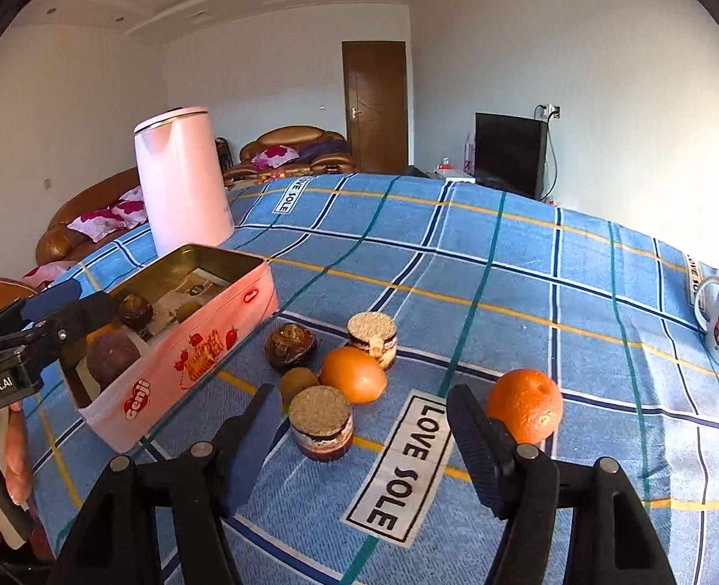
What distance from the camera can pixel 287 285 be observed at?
11.78 inches

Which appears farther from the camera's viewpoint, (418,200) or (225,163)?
(225,163)

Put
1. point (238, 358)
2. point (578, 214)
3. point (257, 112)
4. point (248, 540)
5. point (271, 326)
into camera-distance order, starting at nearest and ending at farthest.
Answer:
point (248, 540)
point (238, 358)
point (271, 326)
point (578, 214)
point (257, 112)

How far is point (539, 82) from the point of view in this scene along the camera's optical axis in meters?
1.19

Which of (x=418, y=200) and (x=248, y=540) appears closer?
(x=248, y=540)

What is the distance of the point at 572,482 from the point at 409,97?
15.223 ft

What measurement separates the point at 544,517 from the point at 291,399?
0.479 feet

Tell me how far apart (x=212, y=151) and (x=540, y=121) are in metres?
1.45

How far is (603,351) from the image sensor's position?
19.3 cm

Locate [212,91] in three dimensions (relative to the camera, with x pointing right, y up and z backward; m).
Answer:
(-2.033, 2.835, -3.182)

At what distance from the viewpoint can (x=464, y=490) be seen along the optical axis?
12.6 cm

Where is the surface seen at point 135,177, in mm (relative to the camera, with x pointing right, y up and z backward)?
(-2383, 1270, -2422)

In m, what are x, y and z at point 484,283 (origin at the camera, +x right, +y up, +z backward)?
(0.125, 0.010, -0.286)

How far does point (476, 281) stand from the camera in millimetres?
290

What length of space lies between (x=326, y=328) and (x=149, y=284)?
214 millimetres

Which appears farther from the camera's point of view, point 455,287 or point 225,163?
point 225,163

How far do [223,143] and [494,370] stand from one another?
4.35 meters

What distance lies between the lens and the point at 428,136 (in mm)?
3326

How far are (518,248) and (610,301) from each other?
0.13 m

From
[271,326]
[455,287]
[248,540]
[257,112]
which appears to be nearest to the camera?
[248,540]

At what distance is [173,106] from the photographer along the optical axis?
316.8 centimetres

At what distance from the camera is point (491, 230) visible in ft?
1.09

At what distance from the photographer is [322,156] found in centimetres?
314.3
